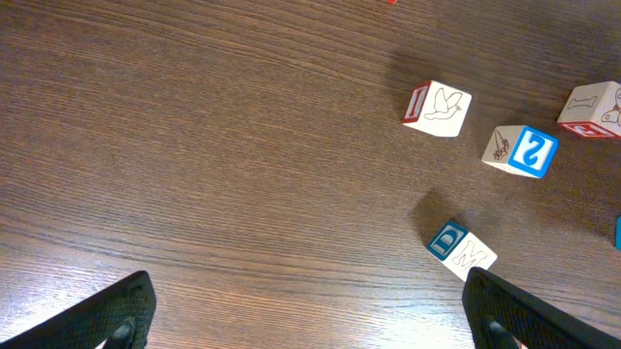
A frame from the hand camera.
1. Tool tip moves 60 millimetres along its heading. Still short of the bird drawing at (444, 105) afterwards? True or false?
True
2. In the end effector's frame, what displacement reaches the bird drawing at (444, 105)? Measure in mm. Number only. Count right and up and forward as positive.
+90, +22, +138
